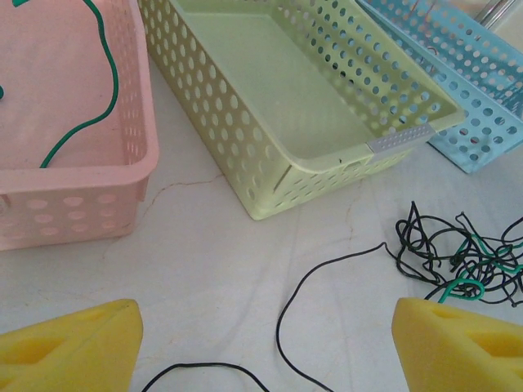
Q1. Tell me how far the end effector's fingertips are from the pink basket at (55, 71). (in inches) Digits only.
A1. 10.5

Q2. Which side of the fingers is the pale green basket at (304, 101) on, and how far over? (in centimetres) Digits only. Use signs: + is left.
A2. -4.2

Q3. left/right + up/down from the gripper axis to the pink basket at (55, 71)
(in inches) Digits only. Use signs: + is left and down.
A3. (6.6, -2.0)

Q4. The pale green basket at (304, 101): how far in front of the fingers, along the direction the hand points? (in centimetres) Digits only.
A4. 28.7

